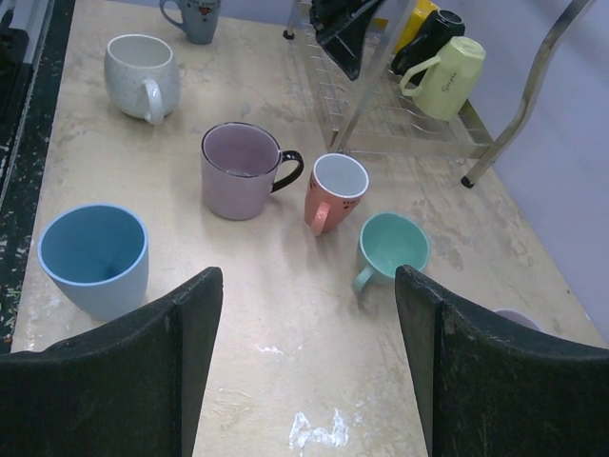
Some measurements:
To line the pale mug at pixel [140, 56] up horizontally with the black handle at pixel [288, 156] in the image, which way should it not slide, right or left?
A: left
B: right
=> A
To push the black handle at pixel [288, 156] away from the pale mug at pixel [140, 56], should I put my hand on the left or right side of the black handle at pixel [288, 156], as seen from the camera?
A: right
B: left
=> B
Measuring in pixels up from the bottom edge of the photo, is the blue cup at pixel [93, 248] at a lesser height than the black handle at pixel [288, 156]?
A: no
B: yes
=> B
